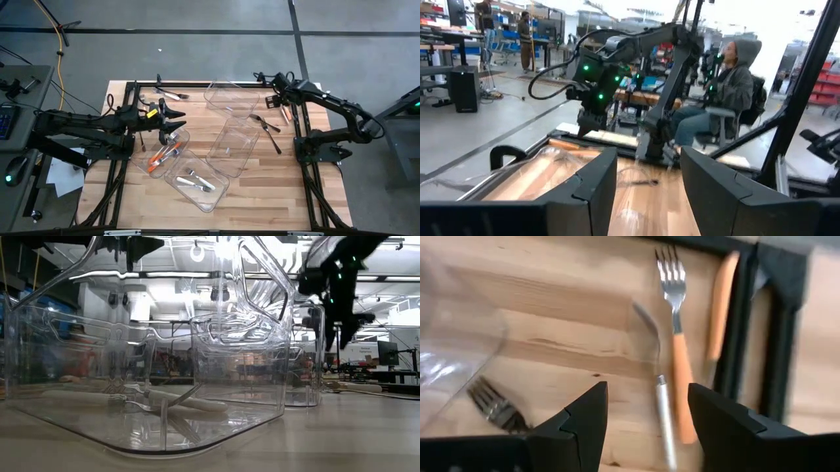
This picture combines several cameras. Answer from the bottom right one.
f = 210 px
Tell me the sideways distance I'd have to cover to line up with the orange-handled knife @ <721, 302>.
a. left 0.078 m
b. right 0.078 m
b
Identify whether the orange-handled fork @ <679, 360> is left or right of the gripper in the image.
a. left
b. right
b
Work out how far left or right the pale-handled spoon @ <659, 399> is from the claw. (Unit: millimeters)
right 15 mm
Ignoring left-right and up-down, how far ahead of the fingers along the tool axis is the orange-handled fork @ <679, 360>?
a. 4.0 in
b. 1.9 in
a
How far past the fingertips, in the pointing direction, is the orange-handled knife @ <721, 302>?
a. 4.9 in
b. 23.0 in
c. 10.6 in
a
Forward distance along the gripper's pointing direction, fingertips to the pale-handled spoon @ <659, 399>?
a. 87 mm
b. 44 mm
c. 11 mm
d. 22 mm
a
